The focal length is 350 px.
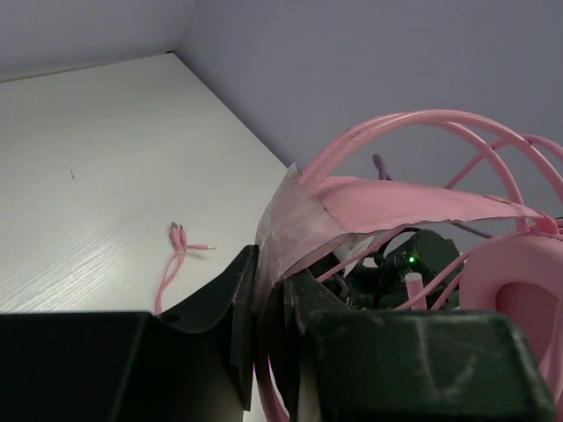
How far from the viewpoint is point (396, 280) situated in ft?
1.106

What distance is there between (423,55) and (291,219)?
69.0cm

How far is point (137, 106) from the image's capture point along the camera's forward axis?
699 mm

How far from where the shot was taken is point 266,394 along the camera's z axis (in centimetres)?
11.3

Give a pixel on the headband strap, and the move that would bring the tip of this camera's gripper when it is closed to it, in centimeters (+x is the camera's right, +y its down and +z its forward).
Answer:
(369, 202), offset (3.9, -2.1, -1.8)

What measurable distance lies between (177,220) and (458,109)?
0.592 m

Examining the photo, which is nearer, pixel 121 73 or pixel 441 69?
pixel 441 69

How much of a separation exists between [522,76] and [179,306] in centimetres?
75.9

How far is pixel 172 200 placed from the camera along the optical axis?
0.625 metres

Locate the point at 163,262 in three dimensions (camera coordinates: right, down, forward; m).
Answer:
(-0.192, 0.074, 0.546)

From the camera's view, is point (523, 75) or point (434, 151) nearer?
point (523, 75)

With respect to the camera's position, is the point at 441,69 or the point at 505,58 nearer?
the point at 505,58

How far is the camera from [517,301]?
190 mm

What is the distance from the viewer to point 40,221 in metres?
0.469

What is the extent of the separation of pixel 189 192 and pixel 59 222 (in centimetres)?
23.0

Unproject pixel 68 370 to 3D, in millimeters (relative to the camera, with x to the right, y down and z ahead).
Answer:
(-19, 14, 30)

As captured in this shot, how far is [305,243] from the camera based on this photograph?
115 millimetres

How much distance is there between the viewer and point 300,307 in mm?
81
